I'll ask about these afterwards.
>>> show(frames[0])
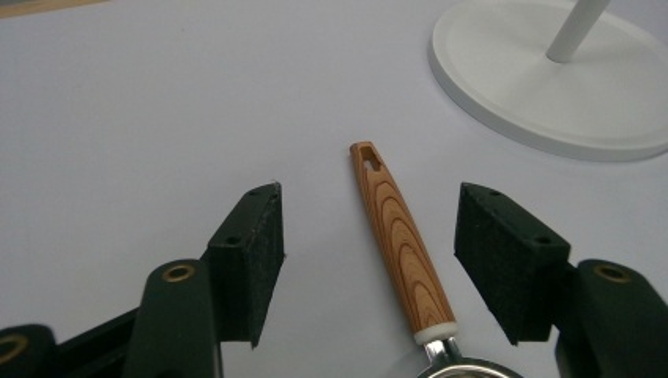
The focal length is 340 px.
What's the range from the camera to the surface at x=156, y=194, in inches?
8 inches
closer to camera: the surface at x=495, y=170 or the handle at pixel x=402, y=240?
The handle at pixel x=402, y=240
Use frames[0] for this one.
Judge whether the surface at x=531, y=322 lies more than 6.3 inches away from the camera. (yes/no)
No
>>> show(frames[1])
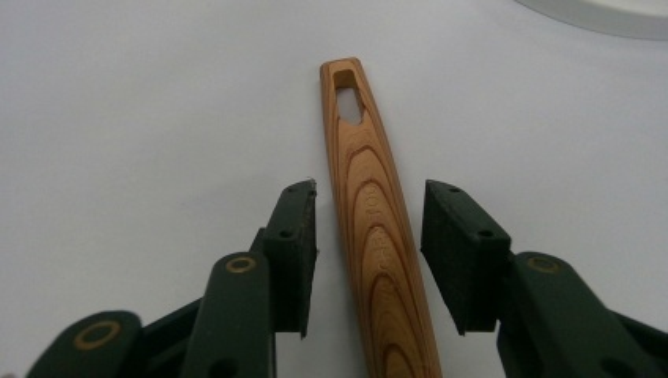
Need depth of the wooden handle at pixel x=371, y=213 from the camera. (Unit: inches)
5 inches
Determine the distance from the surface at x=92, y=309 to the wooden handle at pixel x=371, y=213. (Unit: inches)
4 inches
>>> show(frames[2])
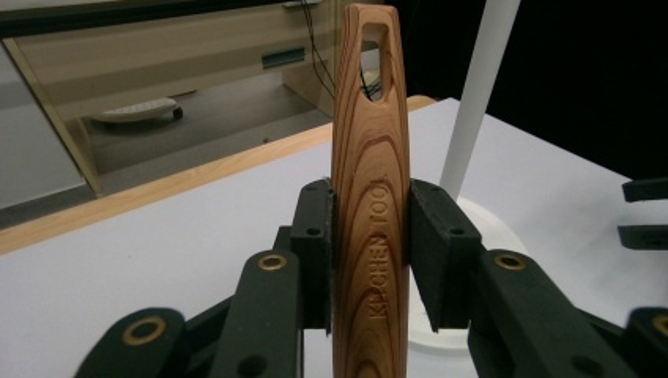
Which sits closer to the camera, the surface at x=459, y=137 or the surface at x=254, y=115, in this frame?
The surface at x=459, y=137
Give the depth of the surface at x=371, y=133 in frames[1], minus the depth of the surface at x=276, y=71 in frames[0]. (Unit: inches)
-6 inches
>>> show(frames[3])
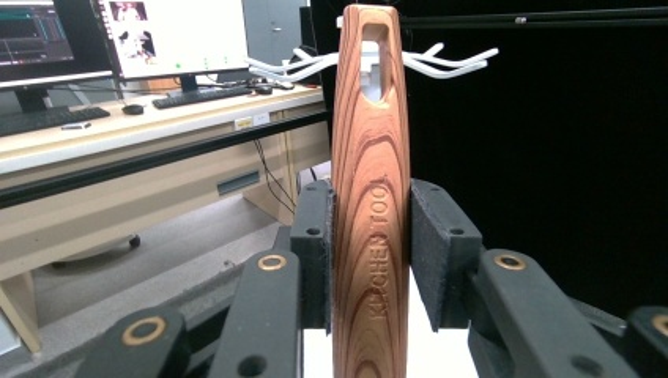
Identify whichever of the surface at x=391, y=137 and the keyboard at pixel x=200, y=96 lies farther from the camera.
The keyboard at pixel x=200, y=96
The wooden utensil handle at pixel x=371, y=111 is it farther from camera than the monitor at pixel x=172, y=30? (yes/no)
No
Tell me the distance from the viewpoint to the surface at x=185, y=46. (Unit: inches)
66 inches
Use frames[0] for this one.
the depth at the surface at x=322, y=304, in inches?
7 inches
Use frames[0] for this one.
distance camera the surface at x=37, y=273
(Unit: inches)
7 inches
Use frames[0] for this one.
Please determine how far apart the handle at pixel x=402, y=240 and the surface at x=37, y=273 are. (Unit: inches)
7 inches
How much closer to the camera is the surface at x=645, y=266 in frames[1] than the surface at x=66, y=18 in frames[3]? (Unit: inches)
51 inches
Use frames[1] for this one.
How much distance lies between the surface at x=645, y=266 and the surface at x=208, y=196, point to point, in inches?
6 inches
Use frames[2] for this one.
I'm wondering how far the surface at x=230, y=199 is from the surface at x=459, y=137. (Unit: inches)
11 inches
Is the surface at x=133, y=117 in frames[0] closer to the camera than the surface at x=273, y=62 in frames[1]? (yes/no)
No
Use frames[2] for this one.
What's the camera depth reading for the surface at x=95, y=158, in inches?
66 inches
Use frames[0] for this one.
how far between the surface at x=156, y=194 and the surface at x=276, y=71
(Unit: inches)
5 inches
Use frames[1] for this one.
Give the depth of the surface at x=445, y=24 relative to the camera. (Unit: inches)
5 inches
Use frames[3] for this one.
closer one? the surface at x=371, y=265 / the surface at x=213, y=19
The surface at x=371, y=265
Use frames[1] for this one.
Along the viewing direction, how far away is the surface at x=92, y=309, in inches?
5 inches
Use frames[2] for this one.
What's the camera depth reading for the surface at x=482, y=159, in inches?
20 inches
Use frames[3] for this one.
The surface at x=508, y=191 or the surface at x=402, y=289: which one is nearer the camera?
The surface at x=402, y=289
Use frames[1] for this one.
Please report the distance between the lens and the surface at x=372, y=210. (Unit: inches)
5 inches
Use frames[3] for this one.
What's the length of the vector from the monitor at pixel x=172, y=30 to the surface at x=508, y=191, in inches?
64 inches
